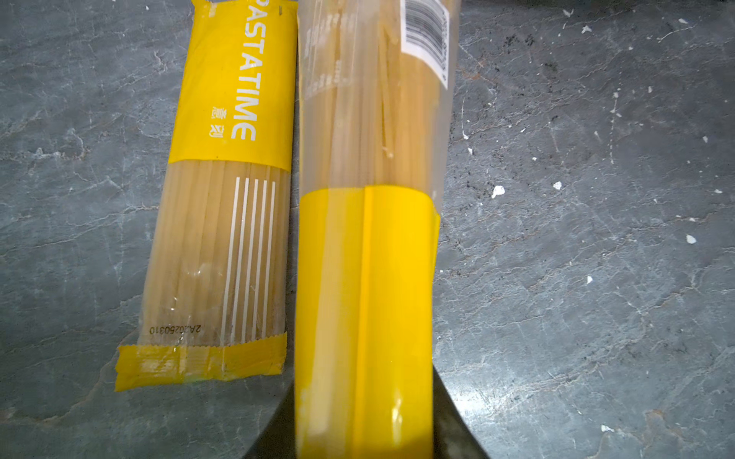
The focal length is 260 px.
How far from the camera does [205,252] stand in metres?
0.159

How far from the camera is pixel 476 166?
0.698 feet

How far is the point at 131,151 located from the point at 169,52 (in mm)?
90

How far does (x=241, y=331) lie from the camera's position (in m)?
0.152

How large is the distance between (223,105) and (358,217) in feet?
0.561

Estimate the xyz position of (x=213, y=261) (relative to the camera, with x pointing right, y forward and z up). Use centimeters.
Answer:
(-9.5, 15.8, -2.4)

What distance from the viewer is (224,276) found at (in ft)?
0.514

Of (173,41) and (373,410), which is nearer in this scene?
(373,410)

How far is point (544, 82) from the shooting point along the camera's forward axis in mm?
237

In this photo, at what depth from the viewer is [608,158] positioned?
8.74 inches

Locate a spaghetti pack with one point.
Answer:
[366,259]

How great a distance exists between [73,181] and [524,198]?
13.67 inches

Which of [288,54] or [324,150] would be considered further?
[288,54]

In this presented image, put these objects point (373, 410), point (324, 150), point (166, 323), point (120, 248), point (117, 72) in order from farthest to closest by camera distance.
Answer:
point (117, 72)
point (120, 248)
point (166, 323)
point (324, 150)
point (373, 410)

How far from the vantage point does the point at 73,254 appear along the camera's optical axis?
179 mm

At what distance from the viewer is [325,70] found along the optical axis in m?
0.089

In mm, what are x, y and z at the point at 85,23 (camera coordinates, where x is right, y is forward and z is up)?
(-246, 224, 161)

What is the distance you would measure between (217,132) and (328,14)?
121 millimetres
